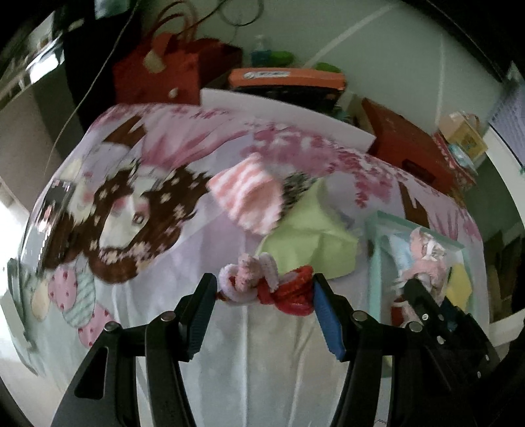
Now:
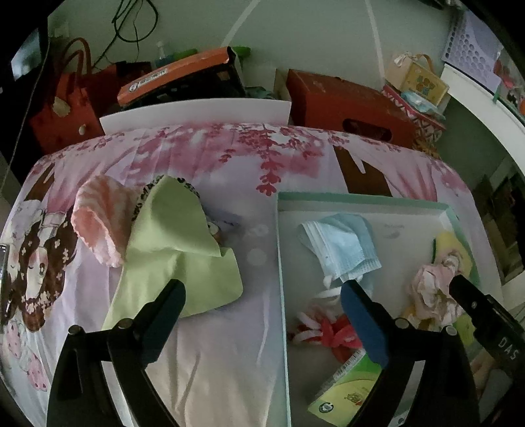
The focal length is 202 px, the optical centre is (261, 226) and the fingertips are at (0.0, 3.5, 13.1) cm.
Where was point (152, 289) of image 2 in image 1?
[301, 258]
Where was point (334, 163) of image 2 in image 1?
[398, 195]
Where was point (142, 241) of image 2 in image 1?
[301, 221]
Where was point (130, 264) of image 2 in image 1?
[275, 235]
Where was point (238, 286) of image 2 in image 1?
[352, 266]
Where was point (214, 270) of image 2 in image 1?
[342, 252]
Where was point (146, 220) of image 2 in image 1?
[312, 206]
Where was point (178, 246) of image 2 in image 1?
[331, 231]
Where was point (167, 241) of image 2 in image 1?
[325, 225]
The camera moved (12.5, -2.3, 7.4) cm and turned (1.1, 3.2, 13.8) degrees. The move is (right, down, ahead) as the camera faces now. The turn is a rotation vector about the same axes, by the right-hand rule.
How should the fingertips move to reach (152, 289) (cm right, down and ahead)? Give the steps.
Match in image 1: (301, 258)
Lens distortion: too large to triangulate
Estimated depth ≈ 14.1 cm
Right of the camera ≈ -8.9 cm
Down from the camera ≈ 5.1 cm
From the fingertips = (right, down, depth) - fingertips = (-8.9, 5.1, 14.1) - (0.0, 3.5, 13.1) = (-8.9, 1.6, 1.0) cm
Between the fingers? no
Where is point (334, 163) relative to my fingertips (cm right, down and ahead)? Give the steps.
Match in image 1: (398, 195)
Lens distortion: too large to triangulate
Estimated depth ≈ 27.5 cm
Right of the camera ≈ 10.7 cm
Down from the camera ≈ -9.3 cm
From the fingertips = (right, down, depth) - fingertips = (10.7, -9.3, 27.5) - (0.0, 3.5, 13.1) = (10.7, -12.8, 14.4) cm
Between the fingers? no
